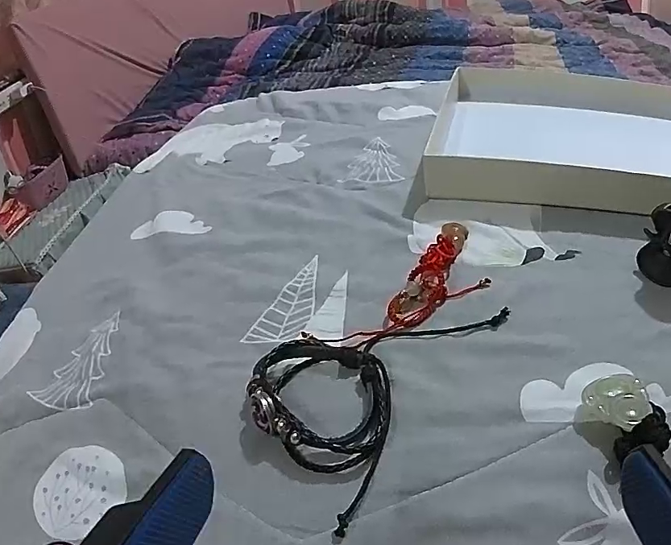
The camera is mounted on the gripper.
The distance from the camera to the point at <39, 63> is 1.24 m.
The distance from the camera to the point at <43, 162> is 1.38 m.
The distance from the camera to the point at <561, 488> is 0.17 m.
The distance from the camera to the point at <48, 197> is 1.32 m.
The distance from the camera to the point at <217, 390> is 0.25 m.
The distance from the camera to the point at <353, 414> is 0.22 m.
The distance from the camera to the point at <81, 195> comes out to 1.30 m.
